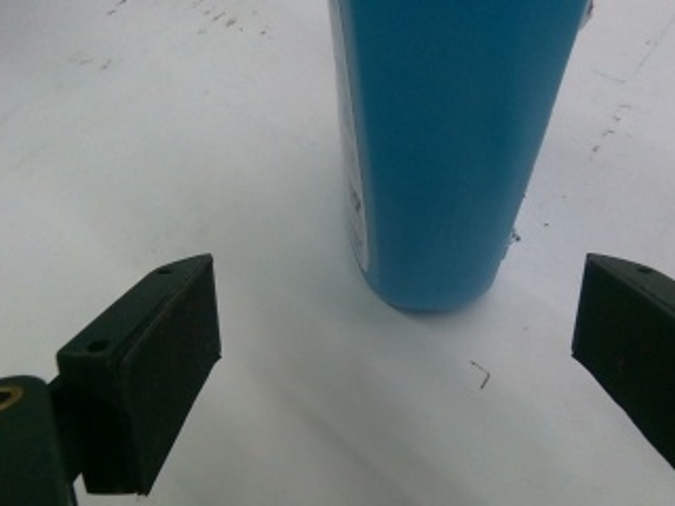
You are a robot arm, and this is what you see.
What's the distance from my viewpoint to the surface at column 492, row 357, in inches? roughly 5.4 inches
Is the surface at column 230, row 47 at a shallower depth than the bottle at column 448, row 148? no
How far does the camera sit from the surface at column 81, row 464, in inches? roughly 2.6 inches
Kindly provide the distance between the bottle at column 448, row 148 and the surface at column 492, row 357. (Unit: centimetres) roughly 7.8 centimetres
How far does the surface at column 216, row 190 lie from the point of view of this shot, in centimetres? roughly 18.6 centimetres
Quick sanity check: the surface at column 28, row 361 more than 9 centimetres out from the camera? yes
